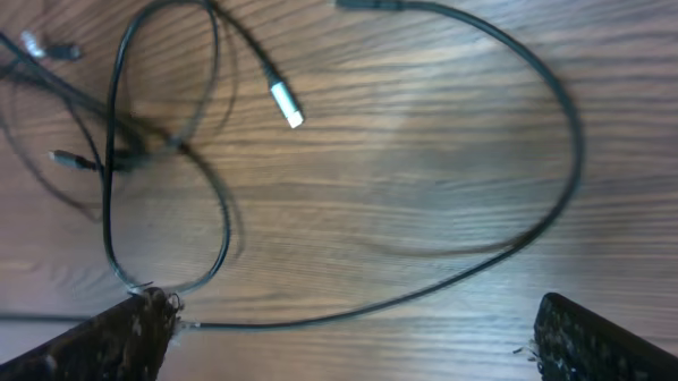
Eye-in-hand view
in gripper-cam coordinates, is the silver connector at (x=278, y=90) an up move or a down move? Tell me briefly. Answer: Up from the camera's view.
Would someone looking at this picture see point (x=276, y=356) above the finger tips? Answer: No.
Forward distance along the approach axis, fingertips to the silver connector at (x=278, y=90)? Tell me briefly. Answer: Approximately 16.2 cm.
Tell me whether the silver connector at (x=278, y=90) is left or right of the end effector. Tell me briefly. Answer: Left, I think.
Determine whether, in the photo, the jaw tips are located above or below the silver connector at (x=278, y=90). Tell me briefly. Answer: The jaw tips appear below the silver connector at (x=278, y=90) in the photo.
